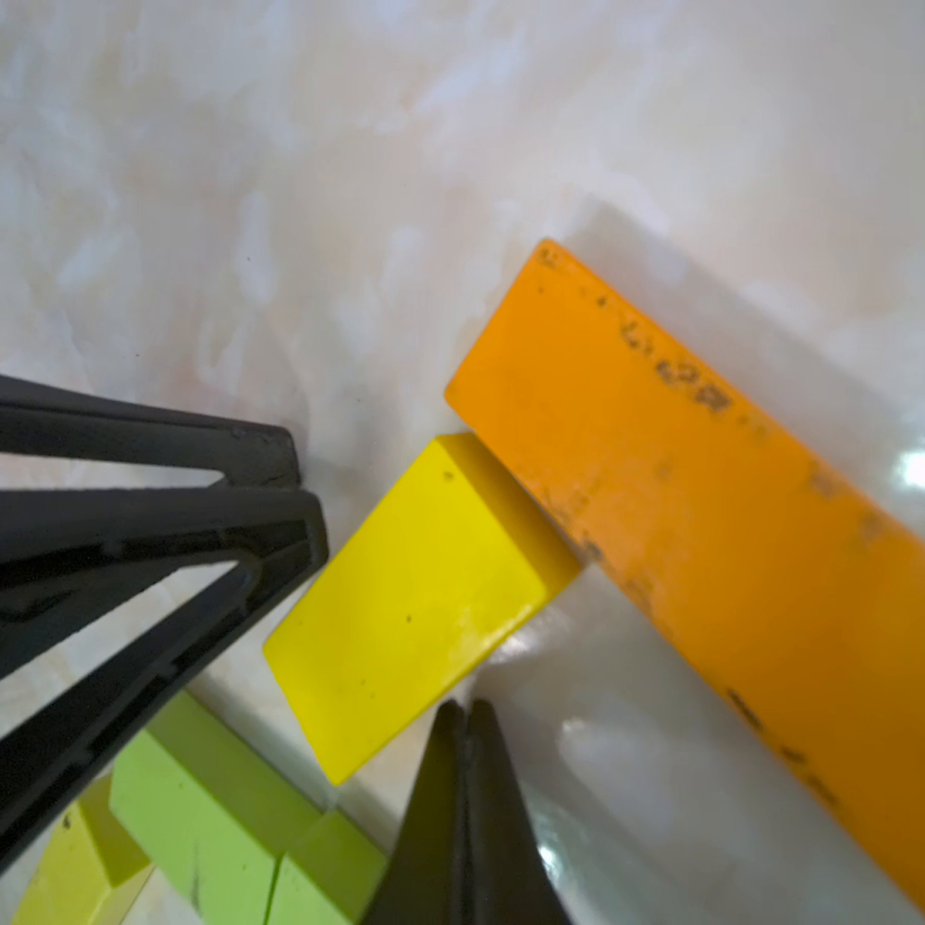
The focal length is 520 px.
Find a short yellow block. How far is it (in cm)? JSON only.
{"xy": [456, 560], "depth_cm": 7.7}
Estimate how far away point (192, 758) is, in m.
0.122
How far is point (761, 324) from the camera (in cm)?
7.4
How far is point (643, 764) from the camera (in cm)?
8.4
